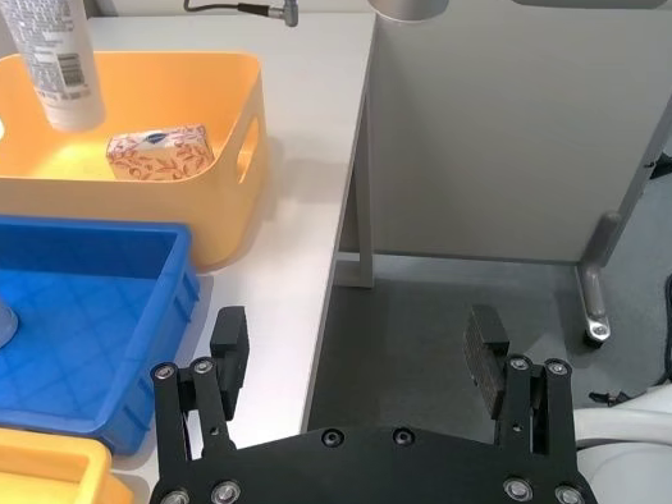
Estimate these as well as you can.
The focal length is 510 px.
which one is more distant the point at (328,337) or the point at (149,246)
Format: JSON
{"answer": "point at (328,337)"}
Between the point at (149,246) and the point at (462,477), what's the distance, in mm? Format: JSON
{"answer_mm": 364}
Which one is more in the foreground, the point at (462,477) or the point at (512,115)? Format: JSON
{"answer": "point at (462,477)"}
